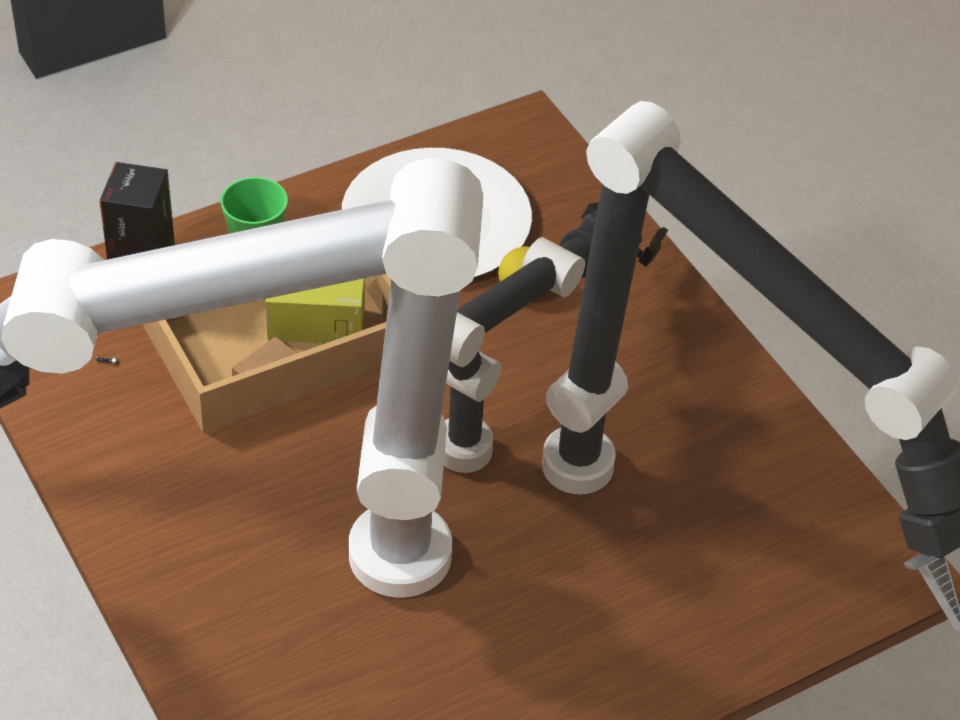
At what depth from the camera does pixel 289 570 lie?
8.080ft

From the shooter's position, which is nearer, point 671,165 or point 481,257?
point 671,165

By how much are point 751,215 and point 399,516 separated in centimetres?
203.8

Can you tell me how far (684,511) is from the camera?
2.547m

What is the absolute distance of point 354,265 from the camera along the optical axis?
205.0cm

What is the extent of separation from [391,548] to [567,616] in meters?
0.224

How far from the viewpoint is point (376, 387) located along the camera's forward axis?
104.69 inches

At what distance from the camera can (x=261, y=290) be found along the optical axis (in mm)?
2071

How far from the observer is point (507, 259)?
274.2 cm

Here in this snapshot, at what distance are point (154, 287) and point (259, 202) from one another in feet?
2.436

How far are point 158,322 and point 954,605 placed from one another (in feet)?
3.439

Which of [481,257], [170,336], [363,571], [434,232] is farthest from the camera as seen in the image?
[481,257]

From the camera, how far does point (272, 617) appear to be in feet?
7.930

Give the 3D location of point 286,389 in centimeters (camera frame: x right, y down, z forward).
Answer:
(-24.5, 3.7, 261.7)

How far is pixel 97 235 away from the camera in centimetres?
409.6

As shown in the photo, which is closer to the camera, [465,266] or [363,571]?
[465,266]

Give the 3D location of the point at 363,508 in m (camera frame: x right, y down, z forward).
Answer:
(-0.143, 0.182, 2.529)

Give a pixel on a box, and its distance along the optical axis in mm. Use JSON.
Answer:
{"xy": [317, 313], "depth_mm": 2659}
